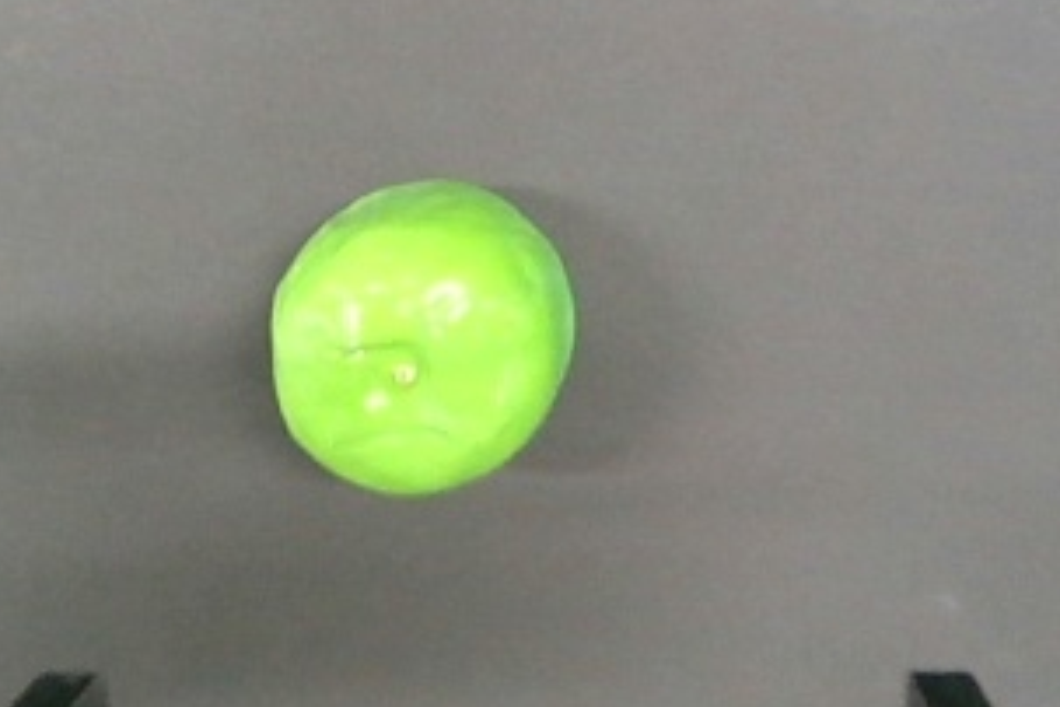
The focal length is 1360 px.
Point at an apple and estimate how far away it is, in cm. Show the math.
Pixel: (428, 337)
Edge pixels: (423, 183), (423, 495)
Span in the image = 495 - 183 = 312 px
Actual span ≈ 7.1 cm
Depth = focal length × actual span / span in the image = 1360 × 7.1 / 312 = 30.9 cm
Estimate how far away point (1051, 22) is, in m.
0.350
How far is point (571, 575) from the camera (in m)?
0.375
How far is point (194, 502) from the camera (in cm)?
37.2
